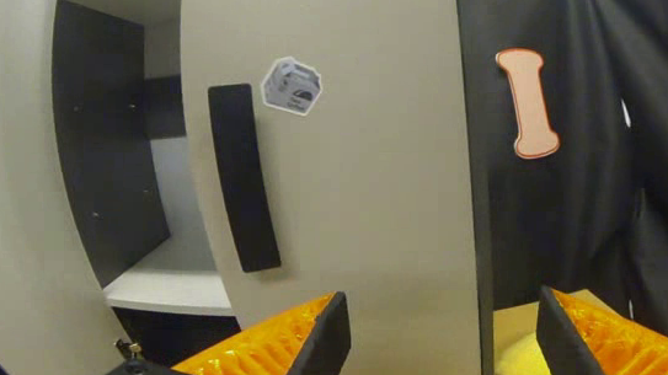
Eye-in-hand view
i need the depth for pixel (235, 94)
A) 16.5 cm
B) 10.1 cm
C) 27.0 cm
Answer: C
From the camera, how far is pixel (507, 218)?
A) 139.4 cm
B) 54.1 cm
C) 223.6 cm
D) 86.9 cm
Answer: D
Check which of pixel (241, 97) and pixel (543, 7) is farther from the camera.
A) pixel (241, 97)
B) pixel (543, 7)
Answer: B
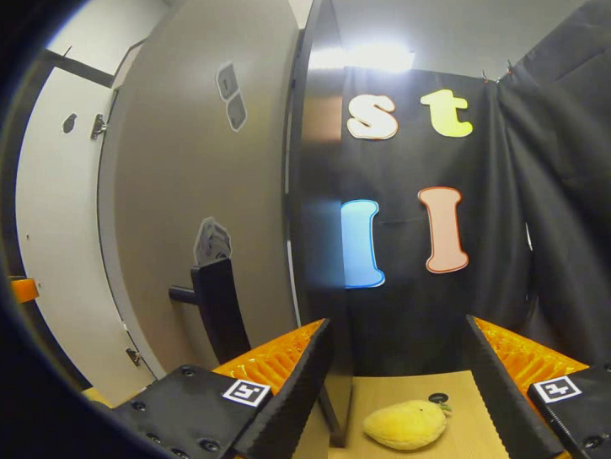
i need the depth for pixel (550, 242)
A) 78.4 cm
B) 55.7 cm
Answer: B
From the camera, how far is pixel (579, 73)?
A) 30.7 cm
B) 17.9 cm
C) 10.4 cm
Answer: A
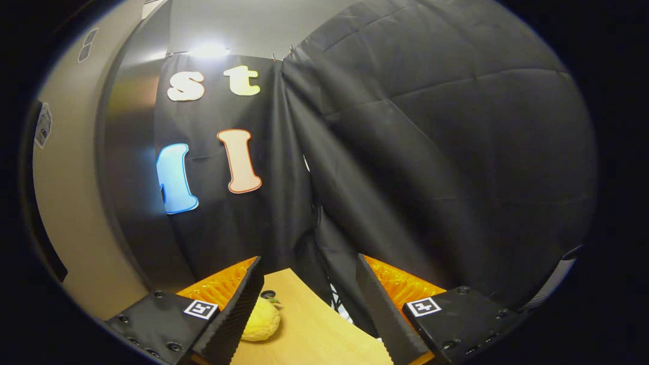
i need the depth for pixel (302, 268)
A) 50.4 cm
B) 90.3 cm
Answer: B
From the camera, how far is pixel (222, 73)?
A) 264.2 cm
B) 142.1 cm
C) 76.4 cm
D) 491.1 cm
Answer: C
